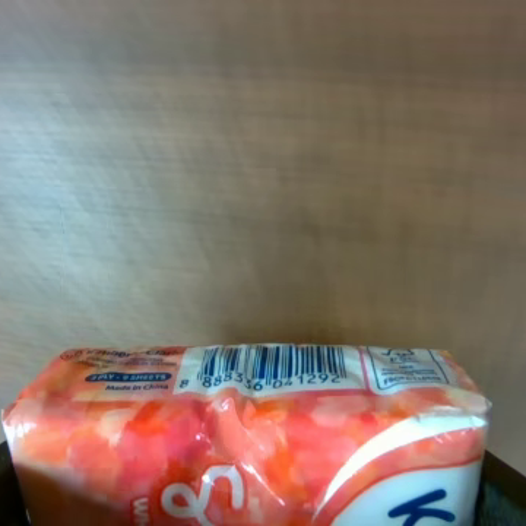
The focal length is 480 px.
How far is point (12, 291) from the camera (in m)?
0.14
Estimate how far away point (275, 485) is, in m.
0.07
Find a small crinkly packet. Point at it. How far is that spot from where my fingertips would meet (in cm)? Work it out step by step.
Where the fingertips would meet: pixel (241, 436), depth ≈ 9.5 cm
Small crinkly packet: pixel (273, 433), depth ≈ 6.7 cm
Forward = object depth - fingertip depth = 6.7 - 9.5 = -2.8 cm
Right of the fingertips ≈ 0.5 cm
Down from the fingertips ≈ -1.1 cm
Total distance = √(forward² + right² + down²) = √((-2.8)² + 0.5² + (-1.1)²) = 3.0 cm
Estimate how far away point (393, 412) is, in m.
0.07
